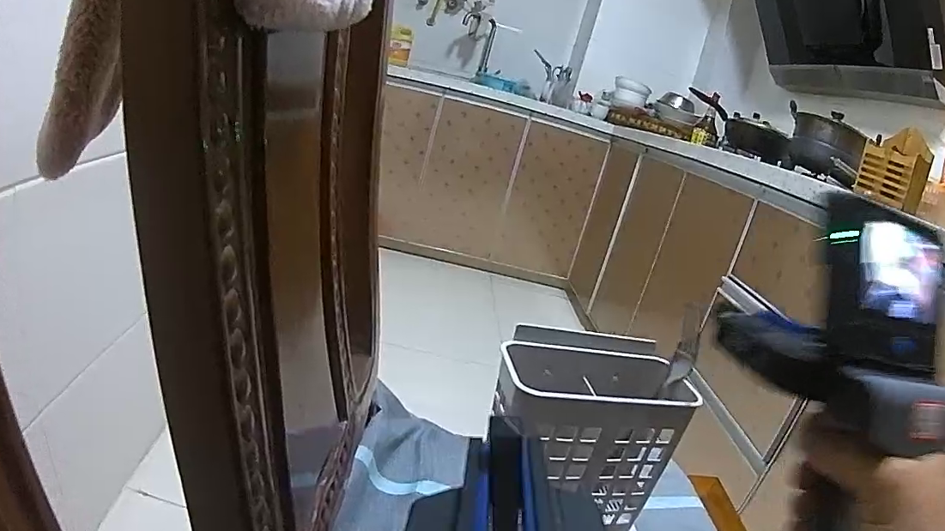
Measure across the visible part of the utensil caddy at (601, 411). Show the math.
Actual size ≈ 15.7 cm
Edges: (515, 333), (664, 468)
Size in the image = √((664 − 515)² + (468 − 333)²) = 201 px
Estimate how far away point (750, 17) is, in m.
1.922
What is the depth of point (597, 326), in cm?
195.1
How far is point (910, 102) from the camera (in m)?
1.129
